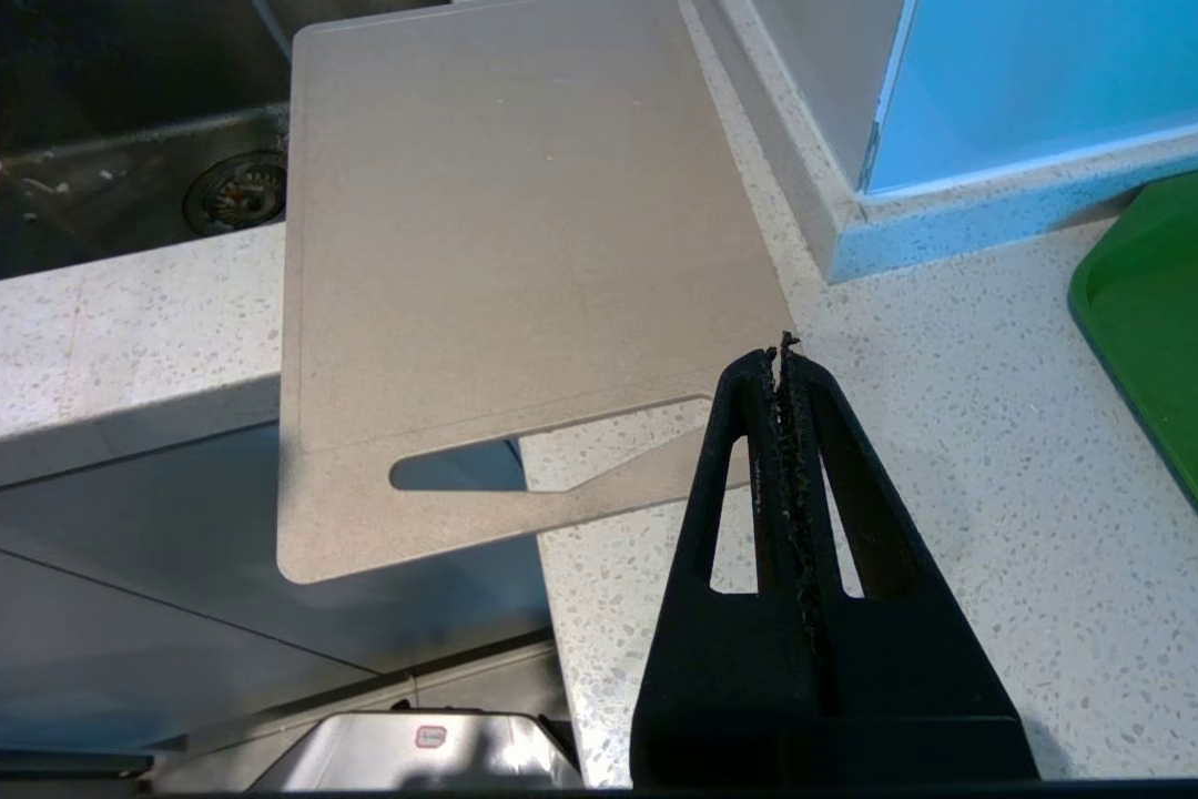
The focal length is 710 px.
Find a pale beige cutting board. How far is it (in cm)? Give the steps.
Position in the image: (534, 284)
Edge pixels: (285, 308), (761, 237)
Size in pixels = √((761 − 285)² + (308 − 237)²) = 481 px
Real size ≈ 25.2 cm
Depth = focal length × real size ÷ size in pixels = 710 × 25.2 ÷ 481 = 37.2 cm
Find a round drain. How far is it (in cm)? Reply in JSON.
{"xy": [233, 201], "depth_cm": 69.2}
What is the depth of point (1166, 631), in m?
0.291
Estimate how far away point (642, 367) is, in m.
0.346
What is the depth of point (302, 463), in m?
0.324
